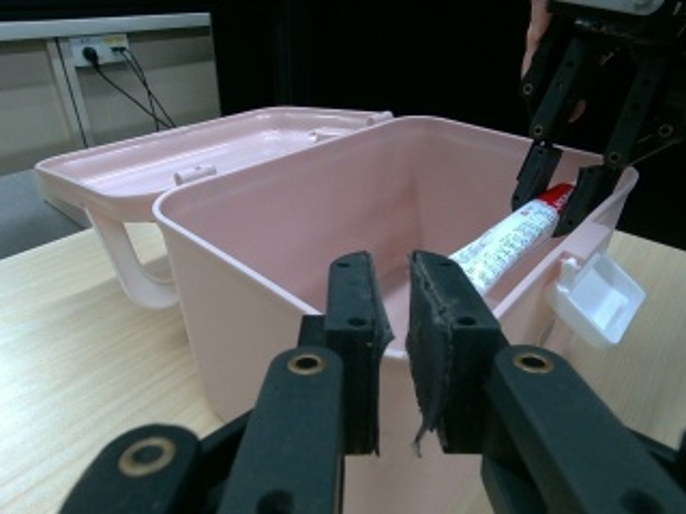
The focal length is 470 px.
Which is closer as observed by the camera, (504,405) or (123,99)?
(504,405)

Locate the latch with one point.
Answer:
[599, 298]

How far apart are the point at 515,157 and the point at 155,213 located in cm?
22.1

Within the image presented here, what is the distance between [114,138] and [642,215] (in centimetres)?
146.8

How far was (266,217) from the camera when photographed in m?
0.264

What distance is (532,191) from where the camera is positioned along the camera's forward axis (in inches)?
9.85

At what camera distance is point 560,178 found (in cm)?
27.2

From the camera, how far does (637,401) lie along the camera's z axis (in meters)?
0.279

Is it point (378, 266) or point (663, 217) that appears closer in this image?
point (378, 266)

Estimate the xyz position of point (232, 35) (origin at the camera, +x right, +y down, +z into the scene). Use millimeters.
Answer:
(-303, -611, 1282)

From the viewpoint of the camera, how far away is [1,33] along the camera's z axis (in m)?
1.205

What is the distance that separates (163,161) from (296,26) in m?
1.059

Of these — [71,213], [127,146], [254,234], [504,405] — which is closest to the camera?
[504,405]

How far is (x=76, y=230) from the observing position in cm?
166.1

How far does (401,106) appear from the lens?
1.185m

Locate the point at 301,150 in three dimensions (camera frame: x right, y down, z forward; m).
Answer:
(-0.024, -0.061, 0.266)

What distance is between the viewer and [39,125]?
1.341m

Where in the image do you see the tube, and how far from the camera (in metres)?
[509,236], 0.215 metres

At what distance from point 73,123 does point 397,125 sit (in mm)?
1392
